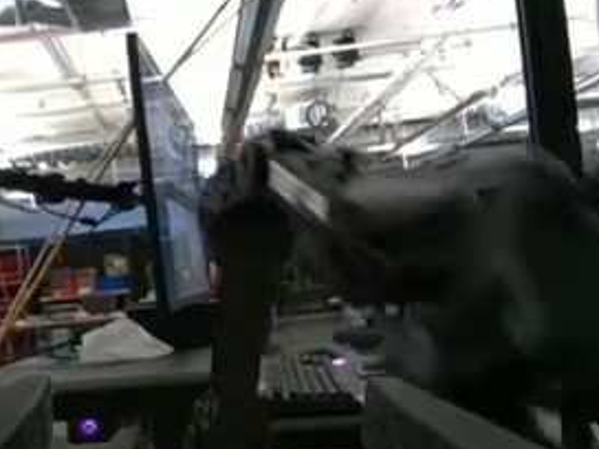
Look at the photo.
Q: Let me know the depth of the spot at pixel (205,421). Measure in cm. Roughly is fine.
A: 70 cm
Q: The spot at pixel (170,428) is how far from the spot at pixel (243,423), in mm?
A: 221 mm
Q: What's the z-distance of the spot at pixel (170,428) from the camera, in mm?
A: 887 mm
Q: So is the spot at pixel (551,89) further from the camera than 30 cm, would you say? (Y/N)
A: Y
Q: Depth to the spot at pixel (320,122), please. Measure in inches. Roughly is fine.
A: 204 in
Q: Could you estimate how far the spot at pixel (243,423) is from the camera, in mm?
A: 704 mm
